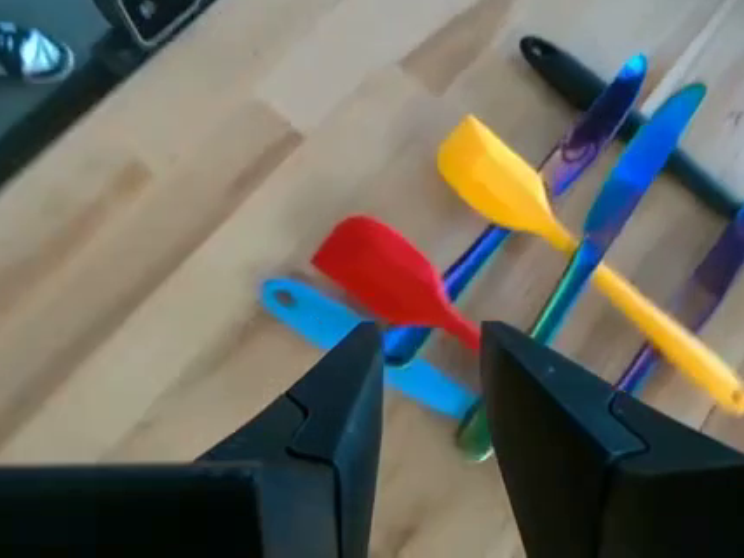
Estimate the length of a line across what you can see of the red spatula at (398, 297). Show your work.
Real size ~ 3.5 cm
Edges: (382, 317), (428, 262)
Size in pixels = sqrt((428 - 382)**2 + (317 - 262)**2) = 72 px
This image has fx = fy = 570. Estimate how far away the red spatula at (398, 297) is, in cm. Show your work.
Distance = focal length * real size / size in pixels = 570 * 3.5 / 72 = 27.7 cm
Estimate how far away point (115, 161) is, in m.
0.30
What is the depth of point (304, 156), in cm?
30.9
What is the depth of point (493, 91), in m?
0.33
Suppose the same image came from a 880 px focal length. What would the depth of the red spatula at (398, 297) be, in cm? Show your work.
Distance = focal length * real size / size in pixels = 880 * 3.5 / 72 = 42.8 cm
